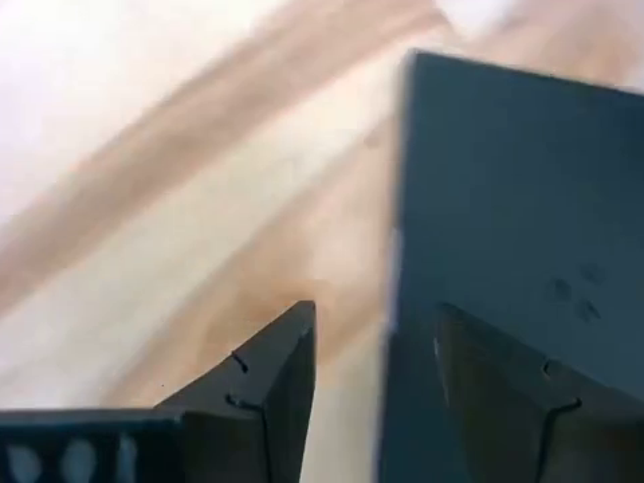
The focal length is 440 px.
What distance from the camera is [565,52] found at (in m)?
0.158

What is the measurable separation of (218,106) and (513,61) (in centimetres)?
10.5

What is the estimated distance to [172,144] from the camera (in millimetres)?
128

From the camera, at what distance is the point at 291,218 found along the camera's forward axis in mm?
136

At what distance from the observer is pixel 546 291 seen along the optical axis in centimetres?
15.3

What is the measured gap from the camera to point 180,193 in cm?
12.9

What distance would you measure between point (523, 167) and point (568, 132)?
24 millimetres

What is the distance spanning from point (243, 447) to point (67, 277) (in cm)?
9.6

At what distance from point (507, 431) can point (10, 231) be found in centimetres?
12.9

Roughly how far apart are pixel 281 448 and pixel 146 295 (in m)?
0.075

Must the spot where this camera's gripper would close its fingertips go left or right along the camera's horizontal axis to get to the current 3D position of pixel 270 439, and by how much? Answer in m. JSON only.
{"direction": "left", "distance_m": 0.022}

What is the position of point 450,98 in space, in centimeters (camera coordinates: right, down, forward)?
(4.4, -4.9, 14.6)

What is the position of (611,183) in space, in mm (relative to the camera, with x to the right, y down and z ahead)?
(110, -22, 160)

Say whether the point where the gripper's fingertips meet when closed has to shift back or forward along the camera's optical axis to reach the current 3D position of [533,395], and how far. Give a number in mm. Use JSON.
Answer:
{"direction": "back", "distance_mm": 47}

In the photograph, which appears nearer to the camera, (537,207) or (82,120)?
(82,120)

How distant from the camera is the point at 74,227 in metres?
0.123

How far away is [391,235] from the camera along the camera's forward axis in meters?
0.142

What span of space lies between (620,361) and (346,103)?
0.140 m

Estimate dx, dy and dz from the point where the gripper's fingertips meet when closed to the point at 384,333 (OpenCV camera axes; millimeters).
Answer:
(6, 10, 33)

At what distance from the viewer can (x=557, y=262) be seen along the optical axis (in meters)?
0.154

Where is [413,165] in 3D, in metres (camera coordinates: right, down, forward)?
(0.031, -0.025, 0.144)

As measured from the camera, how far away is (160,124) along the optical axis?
0.419 feet

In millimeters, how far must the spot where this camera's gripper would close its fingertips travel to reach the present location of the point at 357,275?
33

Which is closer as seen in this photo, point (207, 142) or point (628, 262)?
point (207, 142)
